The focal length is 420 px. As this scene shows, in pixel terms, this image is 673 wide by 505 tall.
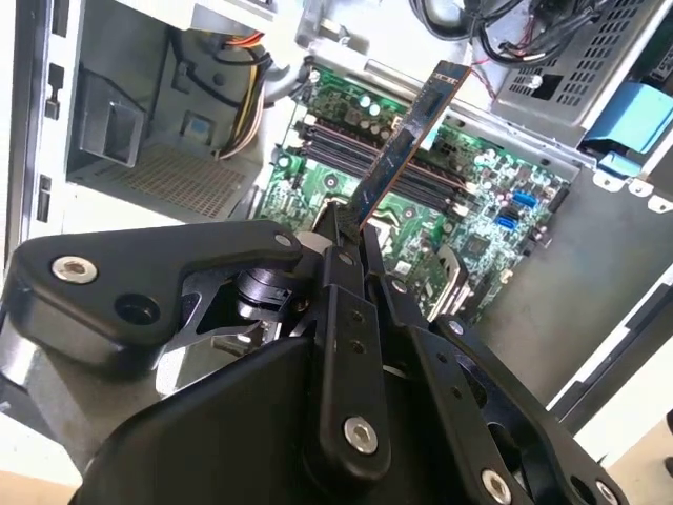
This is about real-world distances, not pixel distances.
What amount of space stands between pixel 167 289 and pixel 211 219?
0.566 ft

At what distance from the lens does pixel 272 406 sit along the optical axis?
0.228 ft

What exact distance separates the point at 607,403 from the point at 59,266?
0.304m

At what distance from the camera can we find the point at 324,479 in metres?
0.059

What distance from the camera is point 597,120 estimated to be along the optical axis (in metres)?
0.211

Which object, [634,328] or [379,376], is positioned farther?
[634,328]

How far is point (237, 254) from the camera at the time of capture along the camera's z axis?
3.76 inches

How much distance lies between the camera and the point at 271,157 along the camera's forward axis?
358mm

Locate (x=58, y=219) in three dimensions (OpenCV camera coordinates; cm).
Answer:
(-14.5, -1.7, 21.6)

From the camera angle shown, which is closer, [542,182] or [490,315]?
[542,182]

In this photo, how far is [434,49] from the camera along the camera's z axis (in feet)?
1.076

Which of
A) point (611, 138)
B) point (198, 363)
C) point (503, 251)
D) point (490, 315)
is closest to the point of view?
point (611, 138)

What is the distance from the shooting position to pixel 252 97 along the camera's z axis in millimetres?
328

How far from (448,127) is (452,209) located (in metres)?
0.068

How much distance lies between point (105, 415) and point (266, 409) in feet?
0.078

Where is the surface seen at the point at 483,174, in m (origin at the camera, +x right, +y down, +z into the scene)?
(0.126, -0.066, 0.354)

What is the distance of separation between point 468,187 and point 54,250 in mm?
316

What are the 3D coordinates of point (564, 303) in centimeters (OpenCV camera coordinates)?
(17.9, 4.1, 32.3)

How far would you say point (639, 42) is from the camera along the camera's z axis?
194 millimetres

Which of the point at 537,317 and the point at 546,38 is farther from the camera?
the point at 537,317

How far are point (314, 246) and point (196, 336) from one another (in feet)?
0.158

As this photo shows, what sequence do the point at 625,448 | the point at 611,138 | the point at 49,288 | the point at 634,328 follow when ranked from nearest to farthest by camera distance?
the point at 49,288
the point at 611,138
the point at 634,328
the point at 625,448

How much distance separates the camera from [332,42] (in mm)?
318
